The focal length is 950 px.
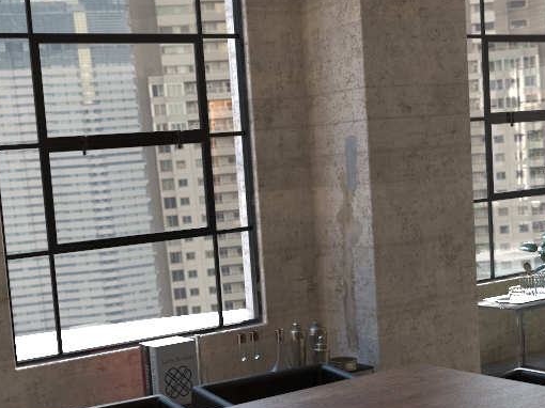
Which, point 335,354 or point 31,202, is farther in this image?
point 335,354

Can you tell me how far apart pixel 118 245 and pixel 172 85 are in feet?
3.49

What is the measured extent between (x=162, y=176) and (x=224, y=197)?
0.48 meters

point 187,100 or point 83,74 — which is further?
point 187,100

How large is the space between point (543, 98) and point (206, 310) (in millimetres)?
3574

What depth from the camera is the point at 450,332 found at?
6503 mm

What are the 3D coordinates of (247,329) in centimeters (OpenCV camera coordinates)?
(-16, 82, 621)

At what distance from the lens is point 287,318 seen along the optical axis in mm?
6409

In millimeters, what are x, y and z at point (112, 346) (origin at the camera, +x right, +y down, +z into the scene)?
(-969, 867, 5669)

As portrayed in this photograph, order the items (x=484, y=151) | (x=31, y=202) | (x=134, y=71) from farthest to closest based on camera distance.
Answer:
(x=484, y=151) → (x=134, y=71) → (x=31, y=202)

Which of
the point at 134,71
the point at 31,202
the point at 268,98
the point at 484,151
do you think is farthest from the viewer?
the point at 484,151

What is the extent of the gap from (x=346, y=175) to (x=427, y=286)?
0.92 m

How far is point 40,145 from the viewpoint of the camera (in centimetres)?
542

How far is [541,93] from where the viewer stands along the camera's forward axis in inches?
316

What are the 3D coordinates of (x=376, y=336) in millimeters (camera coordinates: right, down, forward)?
(664, 854, 6135)

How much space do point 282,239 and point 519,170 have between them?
2467 mm

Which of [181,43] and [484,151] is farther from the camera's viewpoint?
[484,151]

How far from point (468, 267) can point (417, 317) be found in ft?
1.85

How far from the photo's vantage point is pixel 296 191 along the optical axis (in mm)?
6459

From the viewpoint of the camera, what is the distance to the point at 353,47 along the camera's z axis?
6115 mm

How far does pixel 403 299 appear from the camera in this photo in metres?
6.25

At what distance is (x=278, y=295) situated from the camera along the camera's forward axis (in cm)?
636

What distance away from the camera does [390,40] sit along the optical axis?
6.18 m
